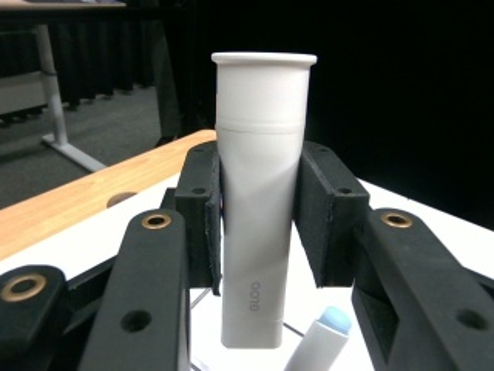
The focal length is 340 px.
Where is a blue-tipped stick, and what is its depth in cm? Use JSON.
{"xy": [323, 340], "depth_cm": 10.9}
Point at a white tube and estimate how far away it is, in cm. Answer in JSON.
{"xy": [257, 209], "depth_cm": 10.2}
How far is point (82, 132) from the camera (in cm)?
198.8
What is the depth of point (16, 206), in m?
0.38
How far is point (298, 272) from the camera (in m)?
0.32
